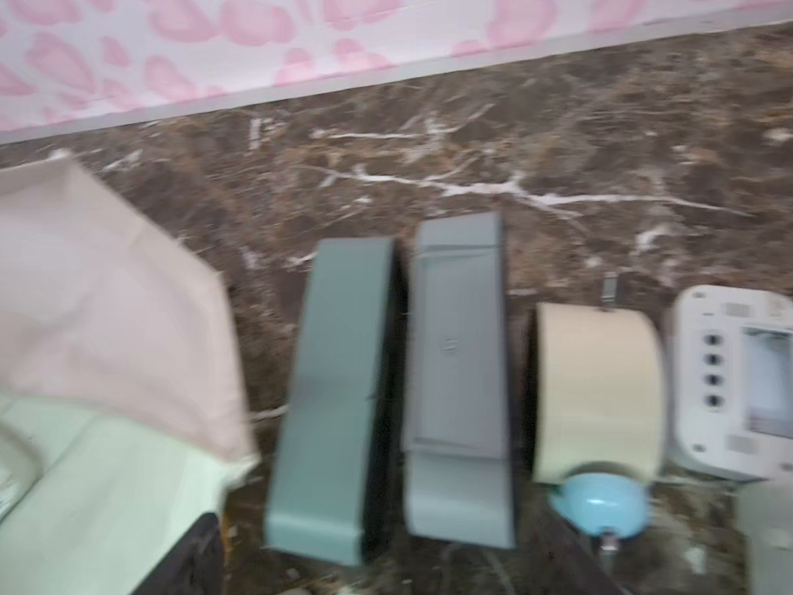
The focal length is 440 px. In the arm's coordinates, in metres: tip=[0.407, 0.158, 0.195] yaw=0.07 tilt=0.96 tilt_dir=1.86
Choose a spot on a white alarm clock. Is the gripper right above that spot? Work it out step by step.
White alarm clock: pixel (741, 409)
Going straight down, the gripper lands at: (442, 531)
Error right in the picture ≈ 0.142 m
Error up in the picture ≈ 0.050 m
Picture right, in the arm's axes = (cos(yaw), sin(yaw)) = (cos(0.07), sin(0.07)) = (0.998, 0.070)
Picture up, in the arm's axes = (-sin(yaw), cos(yaw)) = (-0.070, 0.998)
Move = error right * picture right + error up * picture up = 0.142 * (0.998, 0.070) + 0.050 * (-0.070, 0.998) = (0.138, 0.060) m
Goal = tip + move = (0.407, 0.158) + (0.138, 0.060) = (0.545, 0.218) m
Length of the move = sqrt(0.138^2 + 0.060^2) = 0.150 m
Lined up (within 0.02 m)? 0.150 >= 0.02, so no
